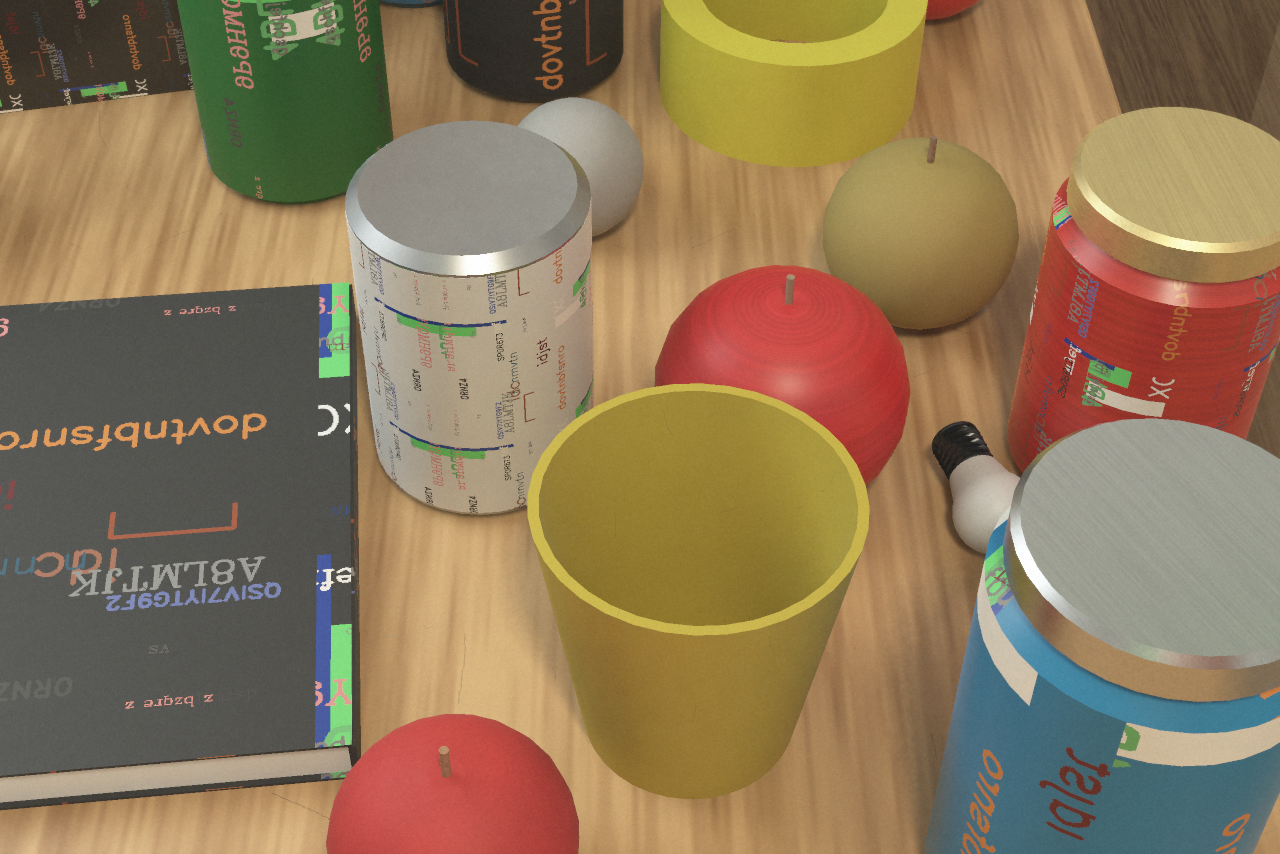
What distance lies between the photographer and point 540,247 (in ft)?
1.779

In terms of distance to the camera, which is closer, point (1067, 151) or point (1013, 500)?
point (1013, 500)

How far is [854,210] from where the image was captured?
2.121 ft

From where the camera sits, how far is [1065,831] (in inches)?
17.19

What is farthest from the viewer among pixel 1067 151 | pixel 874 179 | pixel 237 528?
pixel 1067 151

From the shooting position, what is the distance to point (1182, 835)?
0.429 m

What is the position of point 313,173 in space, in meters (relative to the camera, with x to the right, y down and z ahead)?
(-0.125, -0.097, 0.713)

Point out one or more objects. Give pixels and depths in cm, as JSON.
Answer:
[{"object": "bulb", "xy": [973, 482], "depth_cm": 59.3}]

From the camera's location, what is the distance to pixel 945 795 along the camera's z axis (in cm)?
48.3

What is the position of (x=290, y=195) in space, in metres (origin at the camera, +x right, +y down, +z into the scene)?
(-0.135, -0.089, 0.718)

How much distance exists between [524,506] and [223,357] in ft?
0.398

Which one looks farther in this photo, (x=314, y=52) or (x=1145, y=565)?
(x=314, y=52)

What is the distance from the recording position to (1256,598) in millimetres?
401

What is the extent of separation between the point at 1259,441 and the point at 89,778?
1237 mm

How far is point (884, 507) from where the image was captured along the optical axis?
61.7 cm

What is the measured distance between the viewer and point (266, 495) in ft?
1.957

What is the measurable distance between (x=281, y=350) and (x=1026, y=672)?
32.2 centimetres

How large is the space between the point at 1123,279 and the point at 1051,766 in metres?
0.175
